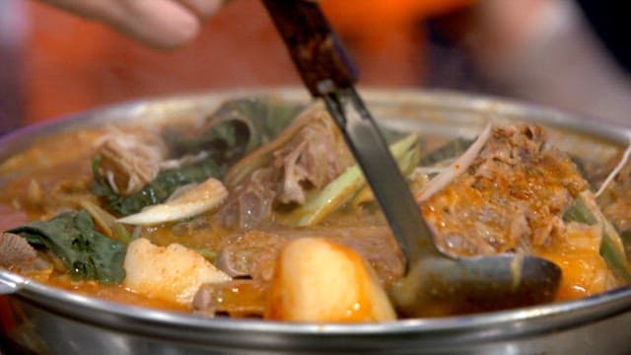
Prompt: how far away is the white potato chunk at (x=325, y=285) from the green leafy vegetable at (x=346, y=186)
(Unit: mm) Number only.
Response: 162

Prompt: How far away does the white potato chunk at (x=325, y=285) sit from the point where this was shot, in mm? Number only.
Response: 659

